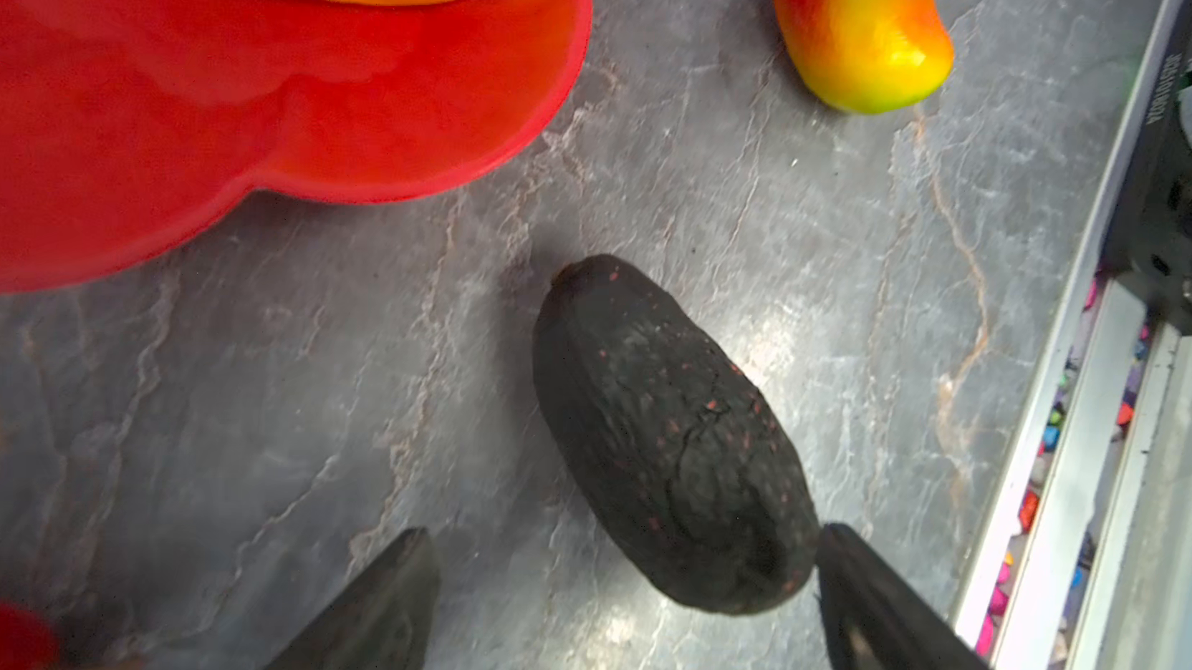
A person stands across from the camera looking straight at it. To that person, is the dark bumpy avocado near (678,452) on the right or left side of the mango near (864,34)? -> right
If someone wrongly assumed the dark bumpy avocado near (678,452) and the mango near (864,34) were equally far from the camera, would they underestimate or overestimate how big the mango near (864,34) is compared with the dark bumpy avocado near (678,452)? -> underestimate
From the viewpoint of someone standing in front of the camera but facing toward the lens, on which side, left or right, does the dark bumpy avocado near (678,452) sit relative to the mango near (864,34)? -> right
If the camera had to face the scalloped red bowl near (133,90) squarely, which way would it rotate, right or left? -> left
